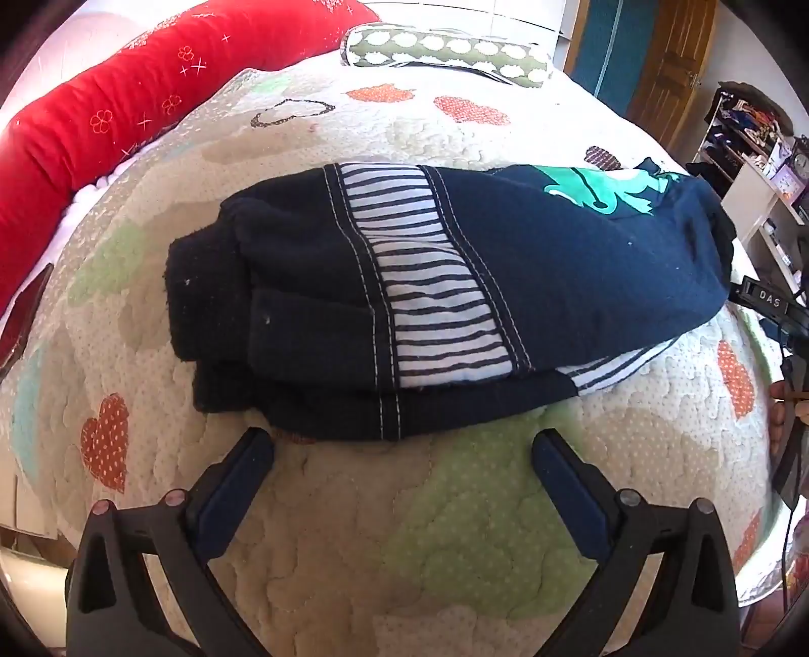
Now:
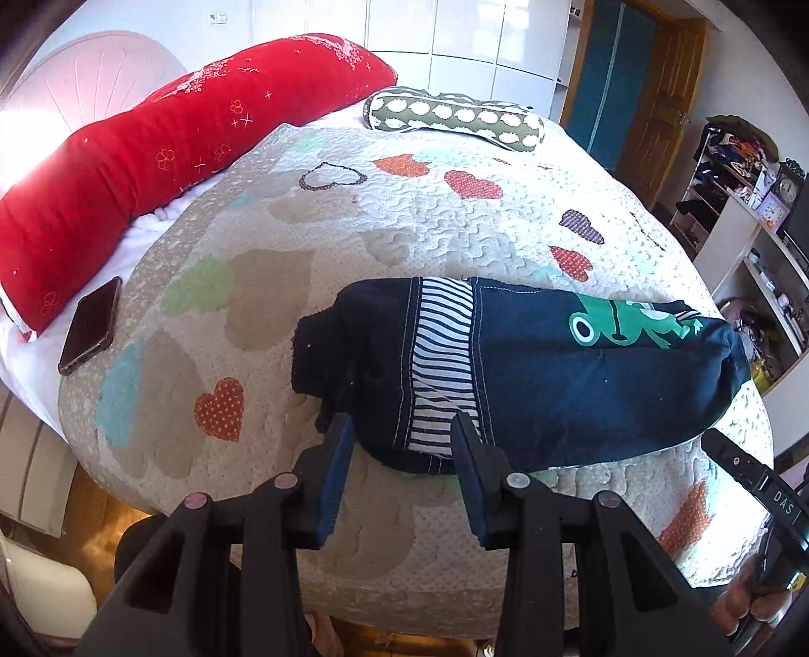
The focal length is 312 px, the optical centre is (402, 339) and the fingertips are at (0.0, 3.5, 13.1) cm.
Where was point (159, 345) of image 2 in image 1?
[57, 349]
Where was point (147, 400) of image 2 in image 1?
[42, 425]
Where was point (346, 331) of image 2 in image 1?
[239, 250]
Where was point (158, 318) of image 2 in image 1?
[63, 311]
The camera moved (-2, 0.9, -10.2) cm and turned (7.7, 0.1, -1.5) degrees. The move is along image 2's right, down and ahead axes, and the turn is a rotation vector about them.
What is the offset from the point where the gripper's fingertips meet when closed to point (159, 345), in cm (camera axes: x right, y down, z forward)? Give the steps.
In image 1: (57, 349)
Lens distortion: too large to triangulate
Depth ≈ 20.8 cm
Right of the camera ≈ -21.0 cm
Down from the camera ≈ 0.5 cm
Offset = (right, down, depth) - fingertips = (-21.0, 0.5, 20.8) - (0.0, 3.5, 13.1) = (-21.0, -3.0, 7.7) cm
If I closed now, would that point be between the fingertips? no
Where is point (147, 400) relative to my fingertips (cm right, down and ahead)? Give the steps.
In image 1: (42, 425)
Lens distortion: too large to triangulate
Depth ≈ 17.7 cm
Right of the camera ≈ -19.7 cm
Down from the camera ≈ 4.6 cm
Offset = (right, down, depth) - fingertips = (-19.7, 4.6, 17.7) - (0.0, 3.5, 13.1) = (-19.7, 1.1, 4.6) cm
If I closed now, would that point be between the fingertips? no
